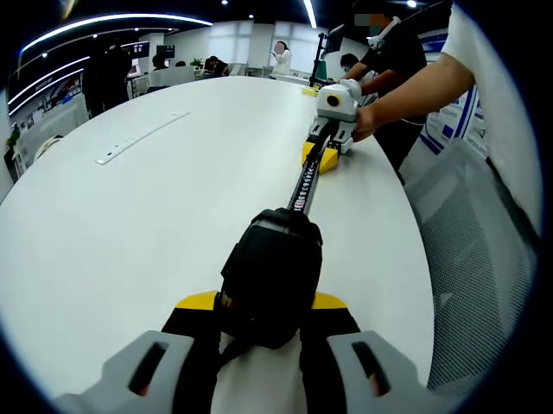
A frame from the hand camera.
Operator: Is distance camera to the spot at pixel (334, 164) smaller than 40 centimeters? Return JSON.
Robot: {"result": true}
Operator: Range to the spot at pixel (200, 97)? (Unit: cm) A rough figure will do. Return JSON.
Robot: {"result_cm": 59}
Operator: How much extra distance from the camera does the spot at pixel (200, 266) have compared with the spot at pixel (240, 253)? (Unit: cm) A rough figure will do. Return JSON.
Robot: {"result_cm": 7}
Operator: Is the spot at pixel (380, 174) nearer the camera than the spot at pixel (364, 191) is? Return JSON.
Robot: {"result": false}
